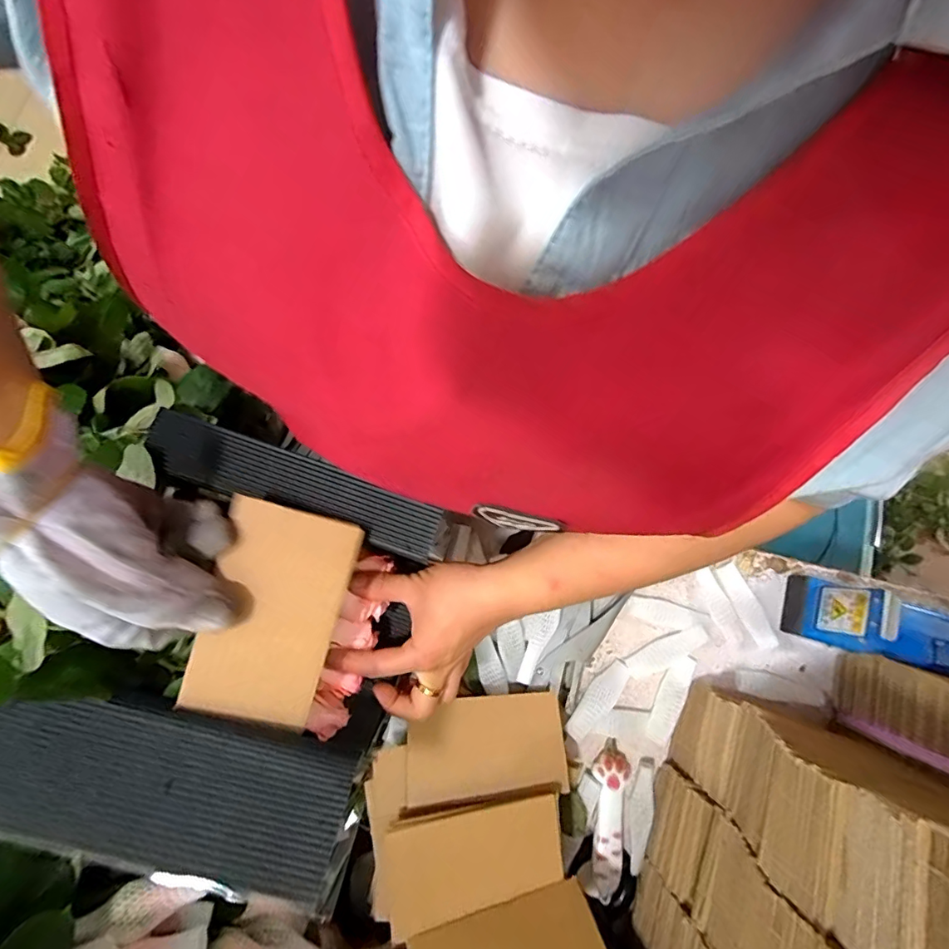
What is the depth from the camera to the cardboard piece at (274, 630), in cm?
30.4
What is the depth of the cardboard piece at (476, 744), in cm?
42.4
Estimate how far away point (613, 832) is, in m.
0.440
